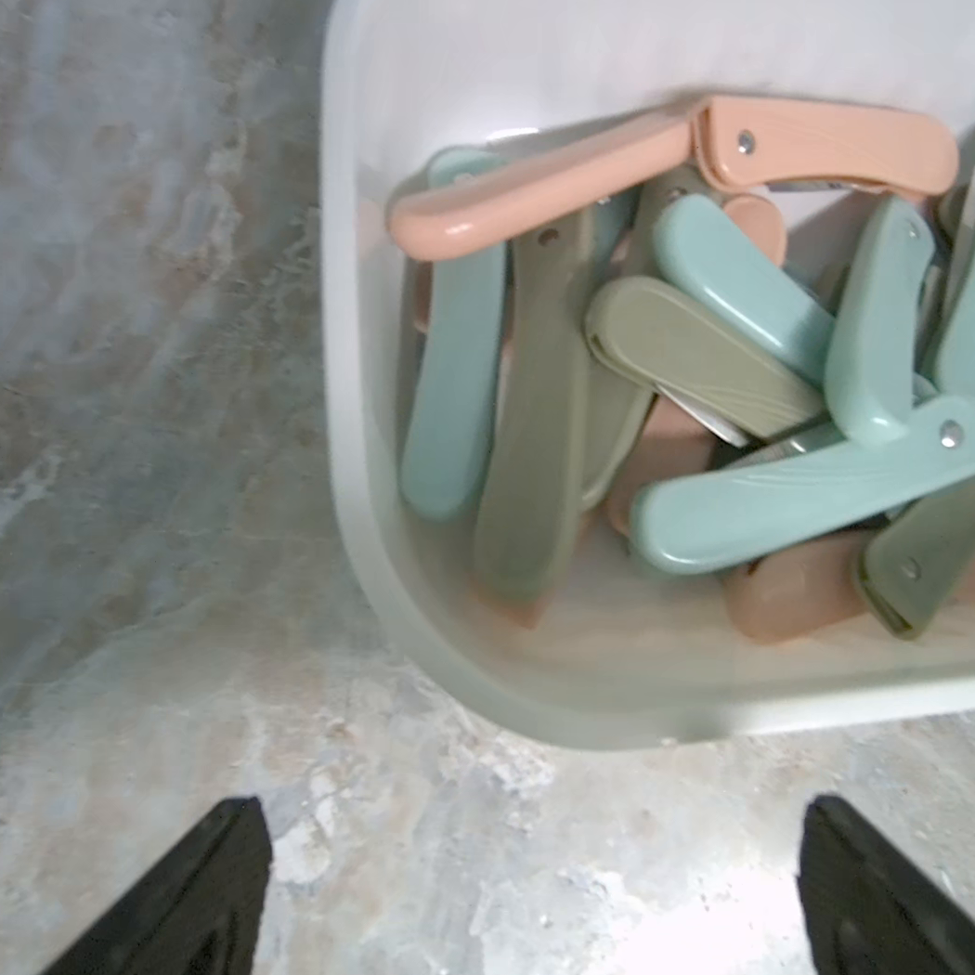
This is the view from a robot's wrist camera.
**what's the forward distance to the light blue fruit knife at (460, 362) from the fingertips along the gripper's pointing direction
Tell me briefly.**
Something like 9.3 cm.

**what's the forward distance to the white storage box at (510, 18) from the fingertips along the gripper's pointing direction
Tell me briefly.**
Something like 12.6 cm.

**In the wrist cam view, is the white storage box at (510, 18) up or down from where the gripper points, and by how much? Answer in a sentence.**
Move 11.3 cm up.

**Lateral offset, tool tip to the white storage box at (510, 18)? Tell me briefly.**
Probably 0.4 cm left.

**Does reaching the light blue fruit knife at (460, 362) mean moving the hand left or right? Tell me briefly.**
The light blue fruit knife at (460, 362)? left.

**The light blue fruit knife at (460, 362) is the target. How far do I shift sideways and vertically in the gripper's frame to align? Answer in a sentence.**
Go 1.7 cm left and 3.9 cm up.

